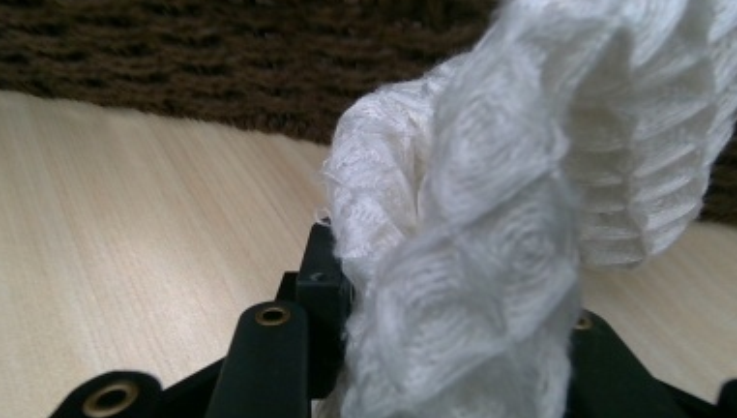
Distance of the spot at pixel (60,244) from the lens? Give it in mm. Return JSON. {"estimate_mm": 138}
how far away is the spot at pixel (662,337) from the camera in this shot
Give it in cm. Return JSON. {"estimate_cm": 12.4}
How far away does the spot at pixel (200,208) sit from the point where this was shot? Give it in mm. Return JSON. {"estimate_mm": 145}
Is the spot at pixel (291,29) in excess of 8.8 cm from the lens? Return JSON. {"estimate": true}
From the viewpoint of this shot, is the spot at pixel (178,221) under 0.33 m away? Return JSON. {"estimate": true}
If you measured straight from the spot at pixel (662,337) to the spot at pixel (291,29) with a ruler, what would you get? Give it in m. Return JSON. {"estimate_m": 0.138}
